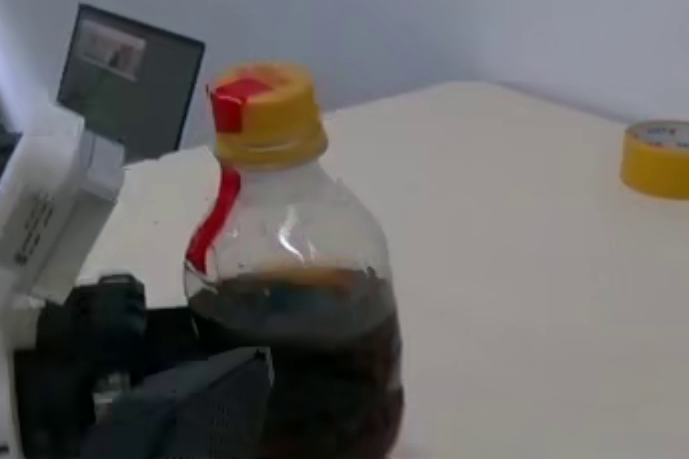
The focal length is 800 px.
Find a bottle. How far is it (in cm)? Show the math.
Location: (307, 237)
Opposite edges: (189, 301), (389, 273)
Size in pixels = √((389 − 189)² + (301 − 273)²) = 202 px
Physical size ≈ 6.4 cm
Distance from the camera = focal length × physical size / size in pixels = 800 × 6.4 / 202 = 25.3 cm
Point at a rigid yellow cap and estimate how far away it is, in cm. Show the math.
Location: (267, 111)
Opposite edges: (214, 121), (317, 108)
Size in pixels = √((317 − 214)² + (121 − 108)²) = 104 px
Physical size ≈ 3.1 cm
Distance from the camera = focal length × physical size / size in pixels = 800 × 3.1 / 104 = 23.8 cm
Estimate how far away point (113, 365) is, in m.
0.236
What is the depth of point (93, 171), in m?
0.211
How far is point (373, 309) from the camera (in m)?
0.253
